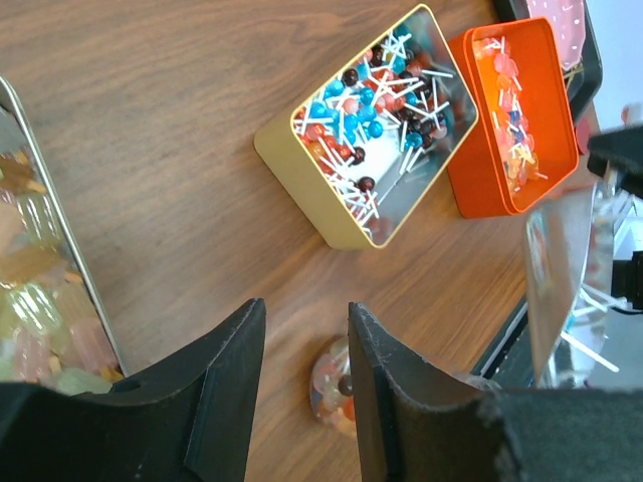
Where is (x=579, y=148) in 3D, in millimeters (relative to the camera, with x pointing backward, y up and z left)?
(-603, 149, -391)

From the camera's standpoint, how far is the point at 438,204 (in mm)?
407

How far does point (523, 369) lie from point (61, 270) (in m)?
0.507

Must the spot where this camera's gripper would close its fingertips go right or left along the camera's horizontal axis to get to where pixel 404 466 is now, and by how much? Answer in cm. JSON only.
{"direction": "right", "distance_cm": 1.9}

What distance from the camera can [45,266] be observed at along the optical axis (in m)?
0.197

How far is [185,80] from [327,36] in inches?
5.28

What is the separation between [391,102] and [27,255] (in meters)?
0.289

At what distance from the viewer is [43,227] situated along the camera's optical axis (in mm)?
197

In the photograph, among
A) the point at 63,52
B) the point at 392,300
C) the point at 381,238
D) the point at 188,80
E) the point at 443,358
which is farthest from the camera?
the point at 443,358

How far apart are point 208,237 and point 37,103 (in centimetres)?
11.6

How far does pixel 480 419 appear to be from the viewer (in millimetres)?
35

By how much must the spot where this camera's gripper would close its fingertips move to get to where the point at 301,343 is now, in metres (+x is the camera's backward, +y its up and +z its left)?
(-0.152, -0.052, 0.012)

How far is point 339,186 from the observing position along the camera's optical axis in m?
0.310

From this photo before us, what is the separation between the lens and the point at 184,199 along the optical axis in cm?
25.0

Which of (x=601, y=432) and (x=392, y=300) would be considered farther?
(x=392, y=300)

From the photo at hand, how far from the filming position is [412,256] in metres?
0.380

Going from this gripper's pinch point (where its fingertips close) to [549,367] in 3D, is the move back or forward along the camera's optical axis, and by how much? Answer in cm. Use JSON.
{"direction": "forward", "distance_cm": 2.5}

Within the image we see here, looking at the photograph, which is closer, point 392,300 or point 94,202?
point 94,202

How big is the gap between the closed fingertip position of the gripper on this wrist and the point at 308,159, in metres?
0.130

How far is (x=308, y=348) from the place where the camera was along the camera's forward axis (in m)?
0.304

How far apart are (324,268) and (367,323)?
0.201 m

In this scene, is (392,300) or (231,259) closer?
(231,259)

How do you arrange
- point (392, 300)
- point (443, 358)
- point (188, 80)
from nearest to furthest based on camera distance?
1. point (188, 80)
2. point (392, 300)
3. point (443, 358)

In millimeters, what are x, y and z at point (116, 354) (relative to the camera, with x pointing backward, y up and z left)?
(-217, -62, 118)

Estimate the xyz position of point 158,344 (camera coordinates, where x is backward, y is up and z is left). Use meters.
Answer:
(-0.238, -0.062, 0.104)

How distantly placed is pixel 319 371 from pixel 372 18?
0.311 meters

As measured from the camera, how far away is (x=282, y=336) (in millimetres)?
291
